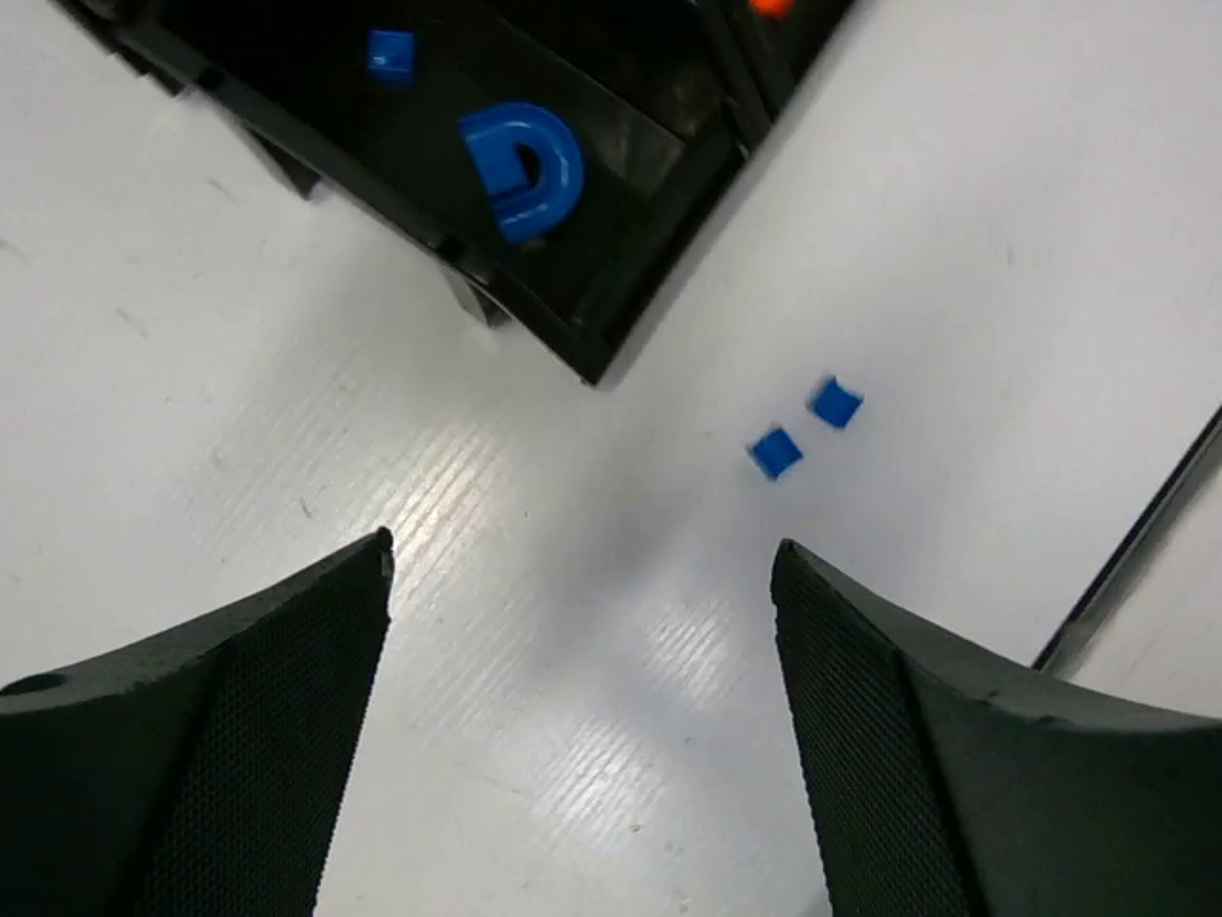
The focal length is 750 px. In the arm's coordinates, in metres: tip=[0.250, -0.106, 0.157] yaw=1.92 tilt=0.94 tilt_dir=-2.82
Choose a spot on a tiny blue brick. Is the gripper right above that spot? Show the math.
Tiny blue brick: pixel (774, 453)
Where the gripper would land: (585, 530)
Error right in the picture ≈ 0.076 m
Error up in the picture ≈ 0.032 m
Picture right, in the arm's axes = (cos(yaw), sin(yaw)) = (cos(1.92), sin(1.92)) = (-0.342, 0.940)
Picture up, in the arm's axes = (-sin(yaw), cos(yaw)) = (-0.940, -0.342)
Move = error right * picture right + error up * picture up = 0.076 * (-0.342, 0.940) + 0.032 * (-0.940, -0.342) = (-0.056, 0.060) m
Target = tip + move = (0.250, -0.106) + (-0.056, 0.060) = (0.194, -0.046) m
Length of the move = sqrt((-0.056)^2 + 0.060^2) = 0.082 m
Lined up (within 0.02 m)? 0.082 >= 0.02, so no
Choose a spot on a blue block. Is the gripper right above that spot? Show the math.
Blue block: pixel (392, 48)
Where the gripper would land: (585, 530)
Error right in the picture ≈ -0.079 m
Error up in the picture ≈ 0.190 m
Picture right, in the arm's axes = (cos(yaw), sin(yaw)) = (cos(1.92), sin(1.92)) = (-0.342, 0.940)
Picture up, in the arm's axes = (-sin(yaw), cos(yaw)) = (-0.940, -0.342)
Move = error right * picture right + error up * picture up = -0.079 * (-0.342, 0.940) + 0.190 * (-0.940, -0.342) = (-0.152, -0.139) m
Target = tip + move = (0.250, -0.106) + (-0.152, -0.139) = (0.098, -0.245) m
Length of the move = sqrt((-0.152)^2 + (-0.139)^2) = 0.206 m
Lined up (within 0.02 m)? 0.206 >= 0.02, so no
